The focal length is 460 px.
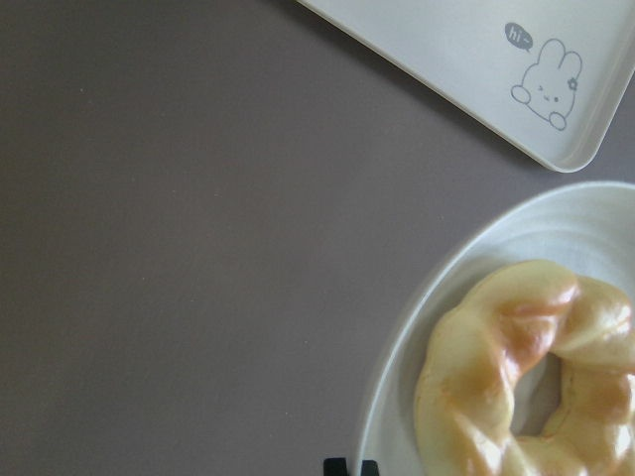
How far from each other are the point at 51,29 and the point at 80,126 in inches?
2.29

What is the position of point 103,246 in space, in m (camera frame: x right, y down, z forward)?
(-0.135, 0.004, 0.291)

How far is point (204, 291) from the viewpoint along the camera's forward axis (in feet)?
1.02

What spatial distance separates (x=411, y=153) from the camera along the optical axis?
34.4 centimetres

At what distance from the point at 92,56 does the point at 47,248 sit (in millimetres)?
121

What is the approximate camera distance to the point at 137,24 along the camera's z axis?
28.6 cm

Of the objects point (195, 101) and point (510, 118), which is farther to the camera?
point (510, 118)

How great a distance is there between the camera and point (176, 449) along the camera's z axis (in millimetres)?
314

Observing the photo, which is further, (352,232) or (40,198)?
(352,232)

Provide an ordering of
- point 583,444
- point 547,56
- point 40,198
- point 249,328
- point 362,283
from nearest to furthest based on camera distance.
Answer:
point 583,444
point 40,198
point 249,328
point 362,283
point 547,56

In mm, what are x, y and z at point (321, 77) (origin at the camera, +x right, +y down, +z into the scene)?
(3, -113, 321)

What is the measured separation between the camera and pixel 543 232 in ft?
0.57

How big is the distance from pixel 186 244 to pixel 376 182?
0.14 m

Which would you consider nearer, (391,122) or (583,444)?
(583,444)

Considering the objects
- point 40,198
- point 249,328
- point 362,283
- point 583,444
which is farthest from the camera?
point 362,283

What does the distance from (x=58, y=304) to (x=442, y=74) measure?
1.009ft

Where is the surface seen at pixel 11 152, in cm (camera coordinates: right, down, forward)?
(-18.2, -5.3, 27.2)

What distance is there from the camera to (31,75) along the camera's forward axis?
0.892 feet

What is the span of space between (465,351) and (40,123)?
26.9cm

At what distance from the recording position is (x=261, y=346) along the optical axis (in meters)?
0.33

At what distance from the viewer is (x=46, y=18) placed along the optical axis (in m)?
0.27

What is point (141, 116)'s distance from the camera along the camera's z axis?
0.29 meters

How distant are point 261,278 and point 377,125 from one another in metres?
0.14
